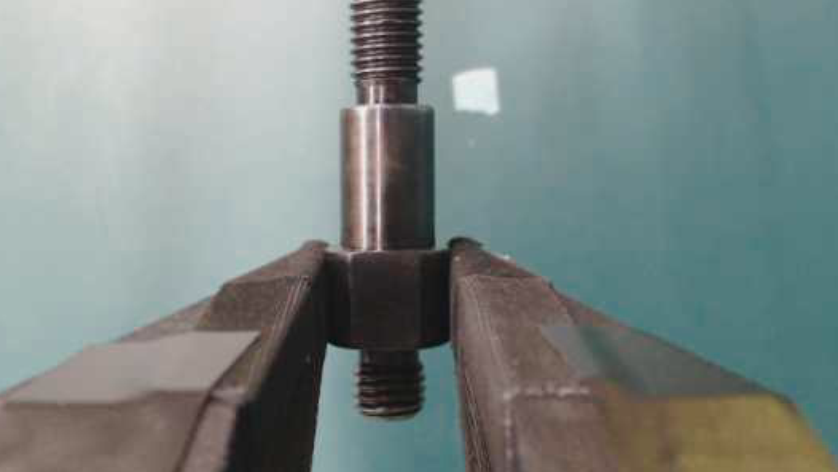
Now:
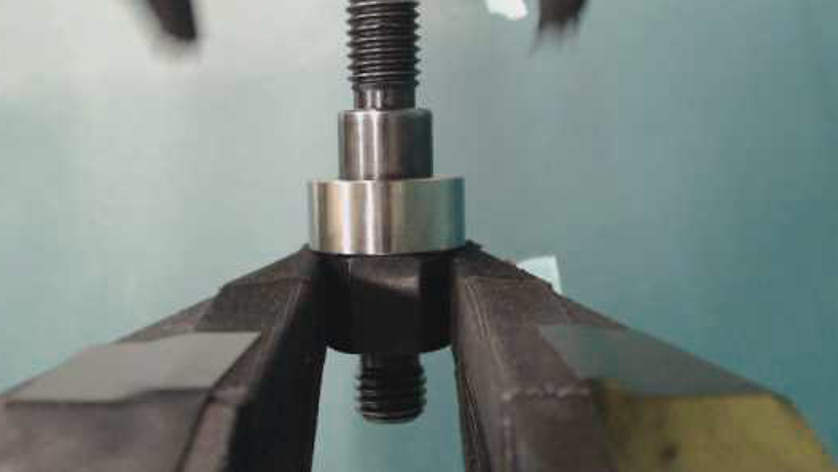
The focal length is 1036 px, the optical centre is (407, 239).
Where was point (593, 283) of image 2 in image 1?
[526, 95]
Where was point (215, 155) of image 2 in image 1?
out of view
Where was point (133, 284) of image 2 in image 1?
[108, 78]
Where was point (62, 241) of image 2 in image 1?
[41, 35]
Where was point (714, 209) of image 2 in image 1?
[638, 34]
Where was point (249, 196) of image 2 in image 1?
[216, 1]
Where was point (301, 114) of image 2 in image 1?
out of view
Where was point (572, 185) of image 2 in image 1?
[513, 6]
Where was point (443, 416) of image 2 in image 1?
hidden
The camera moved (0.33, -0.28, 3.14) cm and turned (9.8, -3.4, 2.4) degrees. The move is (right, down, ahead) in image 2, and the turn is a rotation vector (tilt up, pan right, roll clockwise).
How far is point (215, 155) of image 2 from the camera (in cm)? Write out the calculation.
In image 1: out of view, so can't triangulate
Depth by eye ≈ 28.1 cm
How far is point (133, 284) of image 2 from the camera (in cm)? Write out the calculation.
In image 1: (108, 78)
Lens distortion: small
Without the rotation = (108, 78) rotated by (-9.8, 3.4, -2.4) degrees = (174, 269)
Shift in x = 174 - 133 = 41 px
Pixels from centre = 174 - 407 = -233 px
Depth = (focal length * move right - pixels from centre * move ahead) / shift = (1036 * 0.33 - (-233) * 3.14) / 41 = (341.88 - (-731.62)) / 41 = 1073.5 / 41 = 26.2 cm
